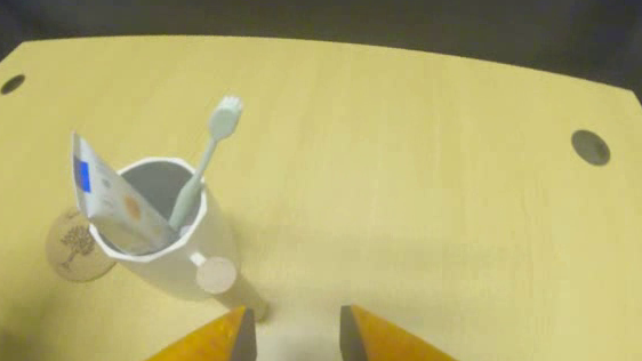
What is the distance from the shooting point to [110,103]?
1.258 ft

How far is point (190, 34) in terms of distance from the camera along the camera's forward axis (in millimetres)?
491

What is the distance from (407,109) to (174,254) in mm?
278

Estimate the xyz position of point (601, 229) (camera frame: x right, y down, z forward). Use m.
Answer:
(0.255, 0.056, 0.258)

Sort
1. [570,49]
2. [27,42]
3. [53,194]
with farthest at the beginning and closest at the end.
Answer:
[27,42]
[570,49]
[53,194]

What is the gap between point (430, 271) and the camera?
259 mm

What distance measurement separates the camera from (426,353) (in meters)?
0.11

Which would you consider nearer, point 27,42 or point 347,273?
point 347,273

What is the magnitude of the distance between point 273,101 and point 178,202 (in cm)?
21.6

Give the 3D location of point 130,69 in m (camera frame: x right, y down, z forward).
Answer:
(-0.256, -0.167, 0.425)

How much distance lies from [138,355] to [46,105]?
393 mm

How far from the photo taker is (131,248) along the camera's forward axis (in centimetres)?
17.3

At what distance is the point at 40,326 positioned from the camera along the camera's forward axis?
0.23 meters

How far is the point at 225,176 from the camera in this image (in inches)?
12.52

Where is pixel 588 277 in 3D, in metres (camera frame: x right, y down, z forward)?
(0.222, 0.095, 0.234)

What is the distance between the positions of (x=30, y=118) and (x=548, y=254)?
24.12 inches

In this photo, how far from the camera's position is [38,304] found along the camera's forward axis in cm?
23.7

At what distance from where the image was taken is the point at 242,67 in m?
0.41

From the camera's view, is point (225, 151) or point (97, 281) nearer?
point (97, 281)

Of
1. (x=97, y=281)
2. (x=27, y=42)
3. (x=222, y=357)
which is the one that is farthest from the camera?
(x=27, y=42)

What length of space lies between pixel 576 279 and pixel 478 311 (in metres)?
0.09

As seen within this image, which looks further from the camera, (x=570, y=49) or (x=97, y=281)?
(x=570, y=49)

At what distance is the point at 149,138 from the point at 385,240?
0.26 meters
